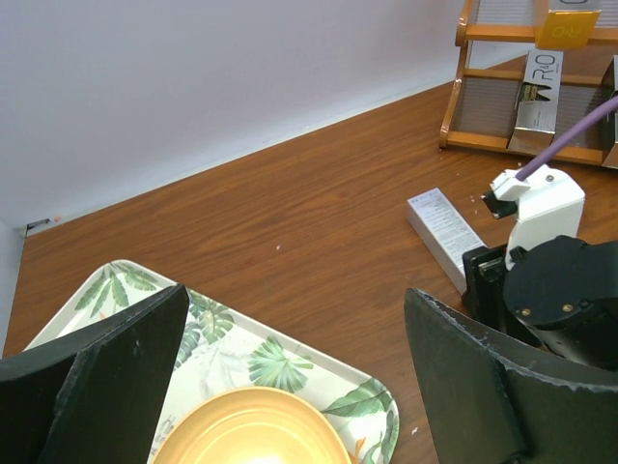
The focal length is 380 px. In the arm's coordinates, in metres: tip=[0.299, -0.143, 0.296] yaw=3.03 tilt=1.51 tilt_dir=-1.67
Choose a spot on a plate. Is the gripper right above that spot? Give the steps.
Plate: at (254, 424)
Going straight down, the gripper lands at: (357, 432)
Offset right in the picture ≈ -0.101 m
Offset up in the picture ≈ 0.008 m
Picture right, in the arm's axes = (cos(yaw), sin(yaw)) = (cos(3.03), sin(3.03)) = (-0.994, 0.111)
Picture up, in the arm's axes = (-sin(yaw), cos(yaw)) = (-0.111, -0.994)
Move = offset right × picture right + offset up × picture up = -0.101 × (-0.994, 0.111) + 0.008 × (-0.111, -0.994) = (0.100, -0.019) m
New position = tip + move = (0.299, -0.143) + (0.100, -0.019) = (0.399, -0.162) m
Distance to move = √(0.100² + (-0.019)²) = 0.102 m
Lined up (within 0.02 m)? 0.102 ≥ 0.02, so no
